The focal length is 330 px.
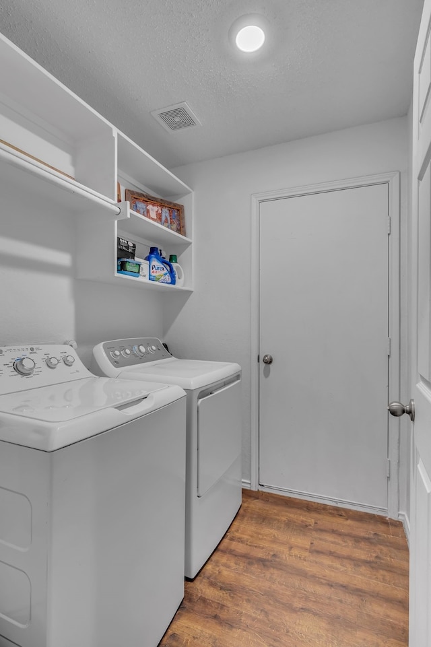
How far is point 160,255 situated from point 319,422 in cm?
156

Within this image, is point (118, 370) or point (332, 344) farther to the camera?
point (332, 344)

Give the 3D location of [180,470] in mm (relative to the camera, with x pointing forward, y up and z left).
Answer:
(1354, -602, 142)

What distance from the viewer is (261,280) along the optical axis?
2.33 metres

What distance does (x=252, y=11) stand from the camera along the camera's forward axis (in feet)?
4.25

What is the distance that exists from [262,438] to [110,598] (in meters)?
1.49

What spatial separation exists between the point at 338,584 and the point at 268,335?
1374 millimetres

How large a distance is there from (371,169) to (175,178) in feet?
4.14

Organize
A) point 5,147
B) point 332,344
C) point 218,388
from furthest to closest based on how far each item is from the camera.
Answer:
point 332,344
point 218,388
point 5,147

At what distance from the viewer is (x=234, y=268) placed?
241 cm

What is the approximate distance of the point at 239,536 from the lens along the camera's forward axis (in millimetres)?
1834

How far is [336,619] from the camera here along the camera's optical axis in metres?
1.31

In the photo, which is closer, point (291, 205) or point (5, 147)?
point (5, 147)

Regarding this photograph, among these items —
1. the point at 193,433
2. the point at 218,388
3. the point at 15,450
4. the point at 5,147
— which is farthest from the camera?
the point at 218,388

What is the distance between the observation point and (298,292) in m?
2.22

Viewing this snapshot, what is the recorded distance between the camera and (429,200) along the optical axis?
0.76 m

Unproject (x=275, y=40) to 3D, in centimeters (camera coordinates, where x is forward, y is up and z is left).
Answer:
(144, 123, -26)

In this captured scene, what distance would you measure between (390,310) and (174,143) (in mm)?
1769

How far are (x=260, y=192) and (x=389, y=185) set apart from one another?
81 centimetres

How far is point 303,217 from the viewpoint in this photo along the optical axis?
221 cm

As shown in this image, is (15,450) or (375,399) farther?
(375,399)

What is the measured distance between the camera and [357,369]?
208 cm

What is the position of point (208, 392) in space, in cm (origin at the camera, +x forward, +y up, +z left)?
(168, -35, 4)
